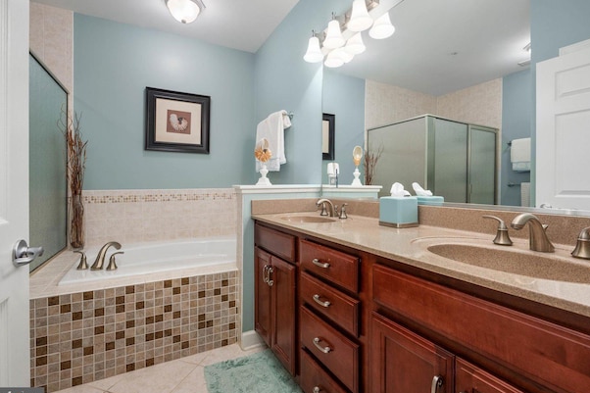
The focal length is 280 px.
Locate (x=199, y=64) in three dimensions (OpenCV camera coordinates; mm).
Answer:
(-1017, -1405, 2953)

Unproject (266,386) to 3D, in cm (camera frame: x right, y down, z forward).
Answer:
(-15, 100, 144)

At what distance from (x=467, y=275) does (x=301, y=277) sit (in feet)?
2.58

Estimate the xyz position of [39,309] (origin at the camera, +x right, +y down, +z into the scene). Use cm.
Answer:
(-127, 56, 135)

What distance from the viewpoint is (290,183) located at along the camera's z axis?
2607 millimetres

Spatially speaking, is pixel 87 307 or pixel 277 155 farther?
pixel 277 155

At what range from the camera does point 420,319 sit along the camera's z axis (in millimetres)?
717

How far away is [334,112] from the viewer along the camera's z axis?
2.00 meters

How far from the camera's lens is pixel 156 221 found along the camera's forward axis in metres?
2.77

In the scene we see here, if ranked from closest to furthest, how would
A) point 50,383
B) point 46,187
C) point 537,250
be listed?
point 537,250
point 50,383
point 46,187

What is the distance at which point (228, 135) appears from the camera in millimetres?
3153

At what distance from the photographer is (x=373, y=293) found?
88 centimetres

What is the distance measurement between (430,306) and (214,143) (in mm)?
2816

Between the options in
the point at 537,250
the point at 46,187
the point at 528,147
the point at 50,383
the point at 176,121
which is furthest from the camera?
the point at 176,121

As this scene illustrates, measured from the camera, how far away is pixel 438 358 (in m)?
0.67

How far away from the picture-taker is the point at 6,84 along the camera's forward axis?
0.66m

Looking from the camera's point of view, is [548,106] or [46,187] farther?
[46,187]

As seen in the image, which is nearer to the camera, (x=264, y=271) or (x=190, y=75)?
(x=264, y=271)

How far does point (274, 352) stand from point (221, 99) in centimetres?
260

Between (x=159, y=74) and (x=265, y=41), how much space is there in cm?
115

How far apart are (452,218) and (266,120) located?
1999 mm

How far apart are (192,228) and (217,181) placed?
58cm

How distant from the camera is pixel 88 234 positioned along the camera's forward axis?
8.11 ft
